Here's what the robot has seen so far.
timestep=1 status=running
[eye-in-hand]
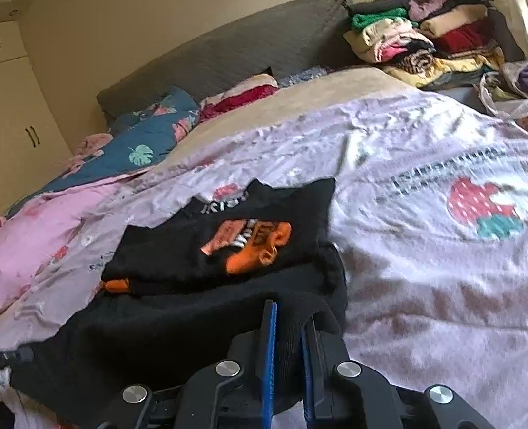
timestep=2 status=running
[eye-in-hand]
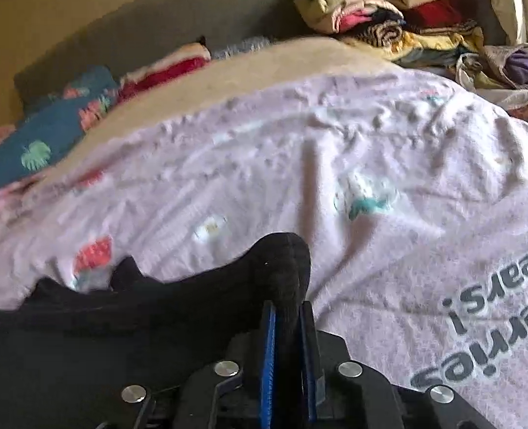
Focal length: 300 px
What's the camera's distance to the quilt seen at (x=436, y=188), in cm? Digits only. 21.8
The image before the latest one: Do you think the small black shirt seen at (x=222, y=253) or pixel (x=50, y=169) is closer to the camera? small black shirt seen at (x=222, y=253)
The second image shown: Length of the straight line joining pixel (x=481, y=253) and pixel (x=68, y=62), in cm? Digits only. 227.0
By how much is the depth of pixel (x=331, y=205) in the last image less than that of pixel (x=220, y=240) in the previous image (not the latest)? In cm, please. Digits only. 17.6
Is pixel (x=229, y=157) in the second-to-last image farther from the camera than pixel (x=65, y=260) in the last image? yes
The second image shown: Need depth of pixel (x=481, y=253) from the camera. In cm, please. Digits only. 15.4
